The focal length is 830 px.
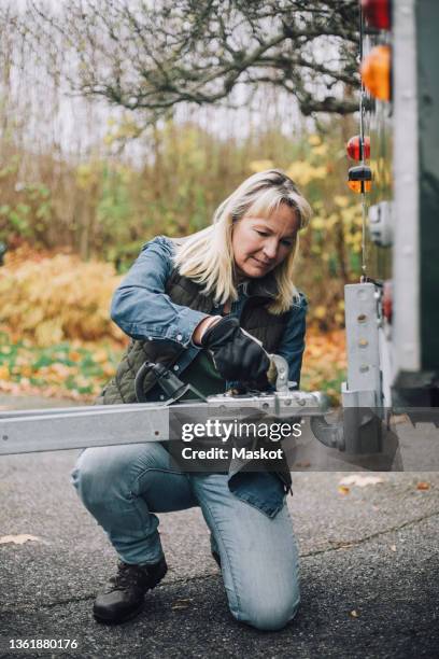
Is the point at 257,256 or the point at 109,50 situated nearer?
the point at 257,256

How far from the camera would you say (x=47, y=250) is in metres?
11.1

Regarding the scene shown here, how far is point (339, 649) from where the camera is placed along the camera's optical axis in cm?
256

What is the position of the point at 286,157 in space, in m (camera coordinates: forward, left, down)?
(9.57, -0.77, -1.97)

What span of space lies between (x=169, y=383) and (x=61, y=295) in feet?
23.3

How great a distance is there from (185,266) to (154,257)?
117mm

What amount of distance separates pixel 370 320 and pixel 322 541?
1.57 m

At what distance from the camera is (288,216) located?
2830mm

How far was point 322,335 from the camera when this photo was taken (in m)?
9.64

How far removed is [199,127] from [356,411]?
26.3 feet

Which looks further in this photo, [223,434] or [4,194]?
[4,194]

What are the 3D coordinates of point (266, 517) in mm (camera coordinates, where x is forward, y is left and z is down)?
(2785, -156, 627)

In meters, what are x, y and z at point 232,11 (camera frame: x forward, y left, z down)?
(4.59, -0.07, -1.75)

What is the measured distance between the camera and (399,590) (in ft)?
9.89

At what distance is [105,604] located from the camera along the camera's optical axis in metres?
2.75

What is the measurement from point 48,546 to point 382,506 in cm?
161

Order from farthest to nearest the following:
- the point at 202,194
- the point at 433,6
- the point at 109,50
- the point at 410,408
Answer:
the point at 202,194
the point at 109,50
the point at 410,408
the point at 433,6

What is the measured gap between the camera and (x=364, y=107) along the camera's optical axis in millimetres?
3281

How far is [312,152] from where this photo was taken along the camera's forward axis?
9023 millimetres

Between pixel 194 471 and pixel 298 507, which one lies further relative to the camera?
pixel 298 507

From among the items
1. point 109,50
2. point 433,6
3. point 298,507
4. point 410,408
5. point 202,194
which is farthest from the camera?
point 202,194

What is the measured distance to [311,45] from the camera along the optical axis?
5.20 m

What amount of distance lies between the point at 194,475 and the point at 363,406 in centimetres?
75
